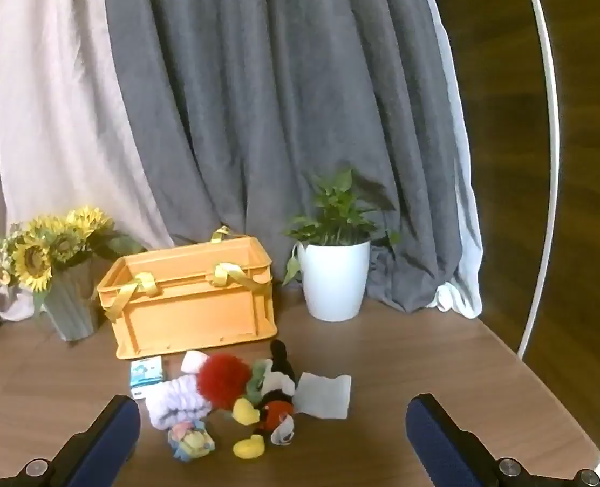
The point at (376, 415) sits 37.4 cm from the camera.
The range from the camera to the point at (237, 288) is 51.8 cm.
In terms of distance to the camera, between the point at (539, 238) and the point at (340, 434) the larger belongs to the point at (539, 238).
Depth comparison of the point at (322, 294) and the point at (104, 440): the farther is the point at (322, 294).
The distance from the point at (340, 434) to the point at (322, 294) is 28.6 cm.
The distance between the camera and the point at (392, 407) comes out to 38.5 cm.
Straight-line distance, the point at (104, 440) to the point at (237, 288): 45.3 cm.
